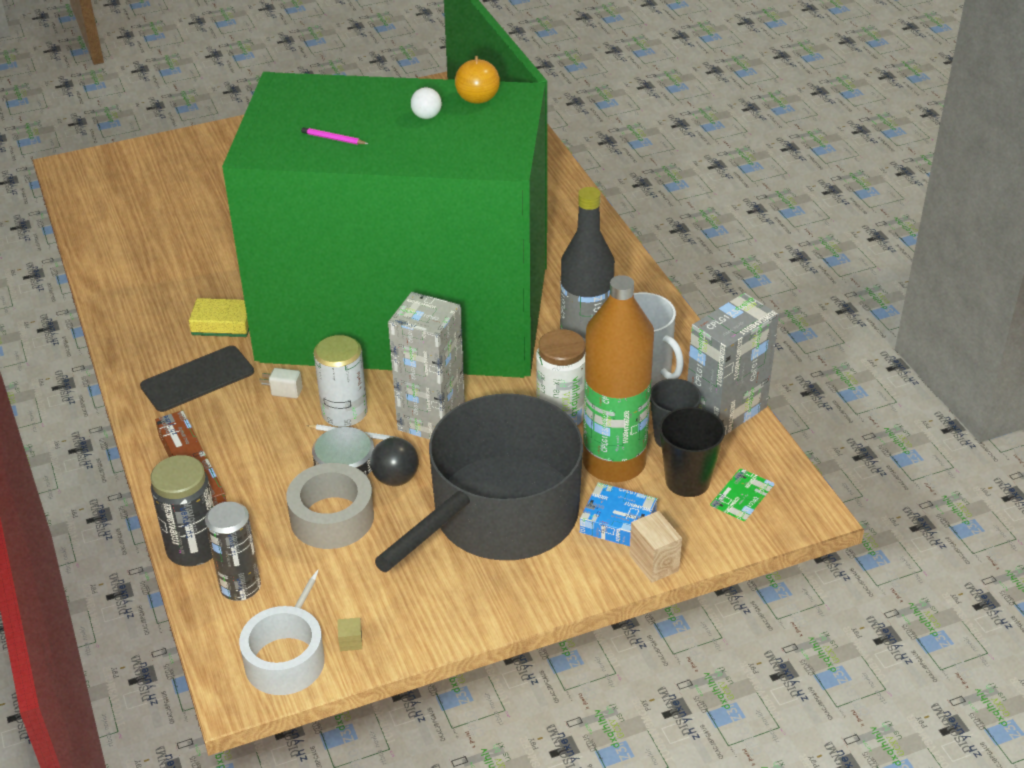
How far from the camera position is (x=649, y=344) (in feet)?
6.430

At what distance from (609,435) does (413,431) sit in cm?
29.7

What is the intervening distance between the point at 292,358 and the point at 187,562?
414 mm

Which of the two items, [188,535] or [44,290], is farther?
[44,290]

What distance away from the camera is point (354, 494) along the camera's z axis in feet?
6.759

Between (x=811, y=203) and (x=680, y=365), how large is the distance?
6.973 feet

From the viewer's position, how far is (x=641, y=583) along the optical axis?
1963 mm

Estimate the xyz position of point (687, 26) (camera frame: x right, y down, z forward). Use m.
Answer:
(0.562, -1.144, 4.915)

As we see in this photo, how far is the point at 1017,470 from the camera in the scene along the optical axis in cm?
340.3

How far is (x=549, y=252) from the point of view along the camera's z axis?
2.491 metres

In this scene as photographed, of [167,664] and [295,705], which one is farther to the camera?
[167,664]

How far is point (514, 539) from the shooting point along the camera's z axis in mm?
1967

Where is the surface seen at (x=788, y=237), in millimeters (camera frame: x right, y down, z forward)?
(731, -387, 4061)

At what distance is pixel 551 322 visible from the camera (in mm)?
2358

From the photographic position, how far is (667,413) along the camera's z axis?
2.057 m

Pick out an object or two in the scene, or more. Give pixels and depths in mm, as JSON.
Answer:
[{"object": "bottle", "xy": [585, 267], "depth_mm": 2134}]

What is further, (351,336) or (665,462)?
(351,336)

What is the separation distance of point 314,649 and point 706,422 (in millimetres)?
611
